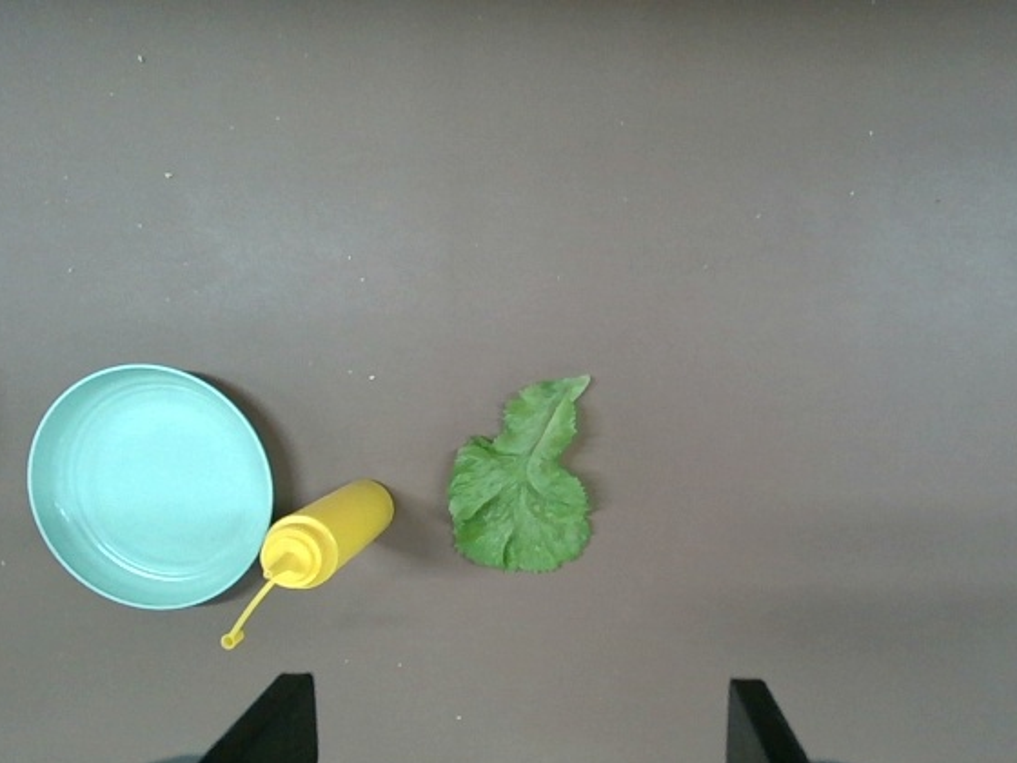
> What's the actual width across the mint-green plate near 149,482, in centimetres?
It's about 20.0 centimetres across.
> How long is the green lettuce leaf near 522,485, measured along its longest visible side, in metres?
I make the green lettuce leaf near 522,485 about 0.144 metres.
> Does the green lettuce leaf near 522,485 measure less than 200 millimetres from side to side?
yes
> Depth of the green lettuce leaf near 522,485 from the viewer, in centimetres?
I'd estimate 55.6 centimetres.
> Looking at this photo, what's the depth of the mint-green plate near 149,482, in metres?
0.574 metres, roughly.
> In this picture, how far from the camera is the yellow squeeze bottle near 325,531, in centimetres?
Its depth is about 43.8 centimetres.
